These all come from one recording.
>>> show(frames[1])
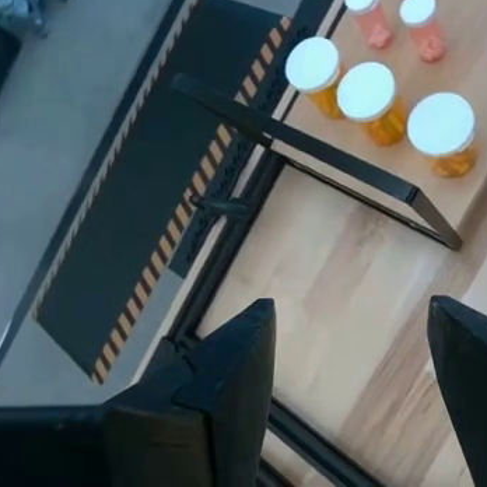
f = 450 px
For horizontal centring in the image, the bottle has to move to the left.
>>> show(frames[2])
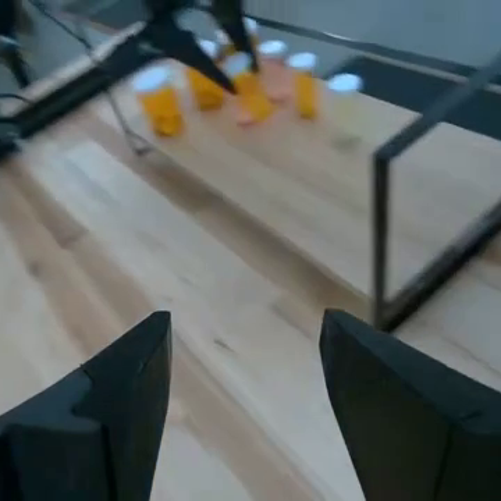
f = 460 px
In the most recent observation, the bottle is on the left.
